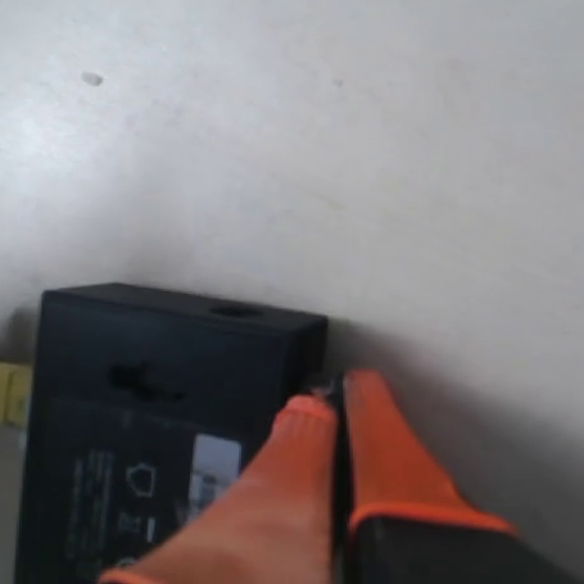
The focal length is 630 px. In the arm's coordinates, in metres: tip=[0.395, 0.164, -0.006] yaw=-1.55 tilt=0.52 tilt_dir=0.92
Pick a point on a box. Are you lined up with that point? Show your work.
Box: at (154, 404)
Where the gripper would land: (361, 403)
Offset right in the image ≈ -0.028 m
Offset up in the image ≈ 0.004 m
Image right, in the arm's axes = (cos(yaw), sin(yaw)) = (cos(-1.55), sin(-1.55)) = (0.021, -1.000)
Image up, in the arm's axes = (-sin(yaw), cos(yaw)) = (1.000, 0.021)
Move = offset right · image right + offset up · image up = -0.028 · (0.021, -1.000) + 0.004 · (1.000, 0.021) = (0.003, 0.028) m
New position = tip + move = (0.395, 0.164) + (0.003, 0.028) = (0.398, 0.192) m
Length of the move = √(0.003² + 0.028²) = 0.028 m
Lined up (within 0.02 m)? 0.028 ≥ 0.02, so no
